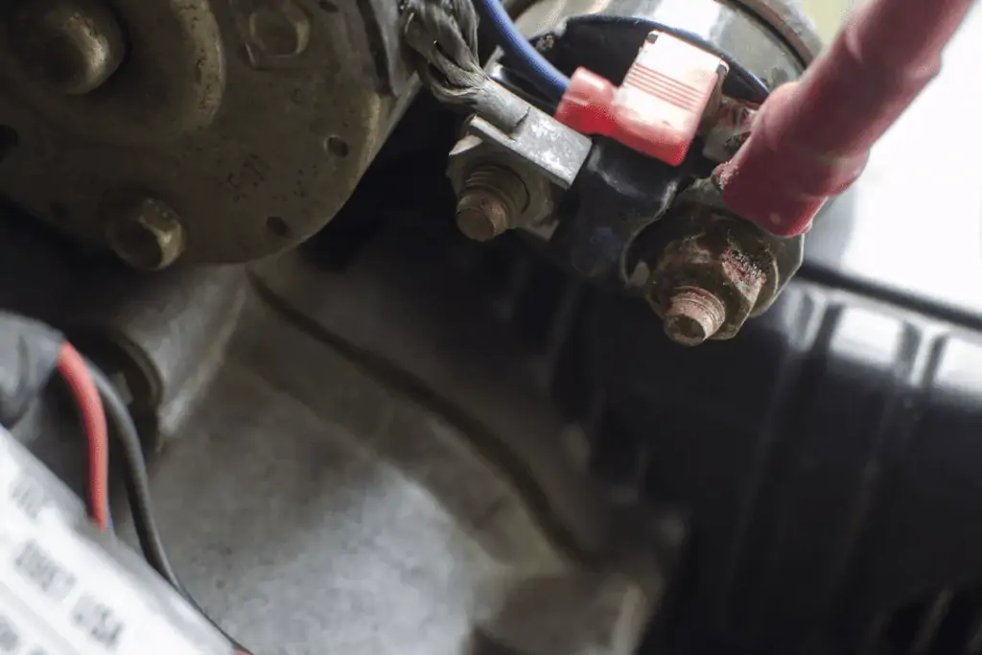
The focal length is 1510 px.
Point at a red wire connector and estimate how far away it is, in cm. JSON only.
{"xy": [646, 99], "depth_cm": 25.9}
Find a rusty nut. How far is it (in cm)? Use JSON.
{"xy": [712, 280], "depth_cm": 26.4}
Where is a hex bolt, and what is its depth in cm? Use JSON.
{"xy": [146, 234], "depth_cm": 27.1}
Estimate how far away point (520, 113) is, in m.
0.253
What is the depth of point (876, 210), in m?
0.318
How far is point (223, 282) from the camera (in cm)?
30.4
